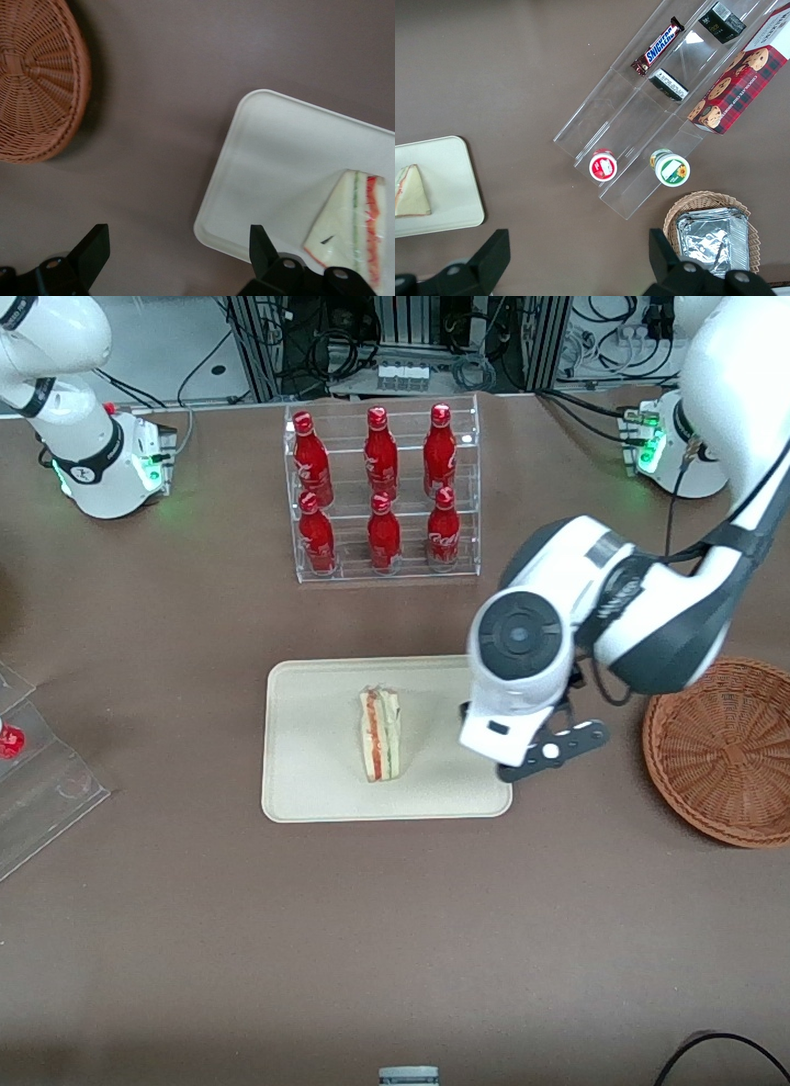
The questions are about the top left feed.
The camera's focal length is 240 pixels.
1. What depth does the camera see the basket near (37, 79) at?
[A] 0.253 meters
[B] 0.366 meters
[B] 0.366 meters
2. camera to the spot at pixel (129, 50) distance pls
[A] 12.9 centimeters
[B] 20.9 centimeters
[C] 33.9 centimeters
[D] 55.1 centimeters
[C] 33.9 centimeters
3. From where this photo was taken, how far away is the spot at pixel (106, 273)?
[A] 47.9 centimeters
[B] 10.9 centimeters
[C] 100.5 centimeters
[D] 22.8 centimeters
[A] 47.9 centimeters
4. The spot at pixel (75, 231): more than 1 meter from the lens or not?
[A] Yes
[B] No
[B] No
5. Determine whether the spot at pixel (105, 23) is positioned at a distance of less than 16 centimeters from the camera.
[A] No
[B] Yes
[A] No
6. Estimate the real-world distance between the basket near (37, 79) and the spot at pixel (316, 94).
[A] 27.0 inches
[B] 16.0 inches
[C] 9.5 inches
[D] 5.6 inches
[B] 16.0 inches
